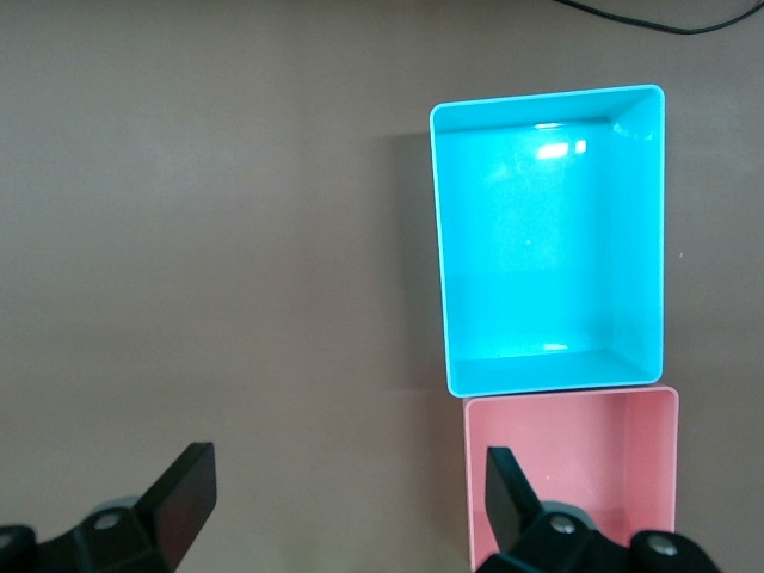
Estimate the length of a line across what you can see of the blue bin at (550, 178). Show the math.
Real size: about 25.1 cm
Edges: (439, 249), (662, 234)
Size in pixels = sqrt((662 - 439)^2 + (249 - 234)^2) = 224 px
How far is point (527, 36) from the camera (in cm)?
55.7
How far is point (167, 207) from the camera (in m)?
0.602
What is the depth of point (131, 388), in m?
0.640
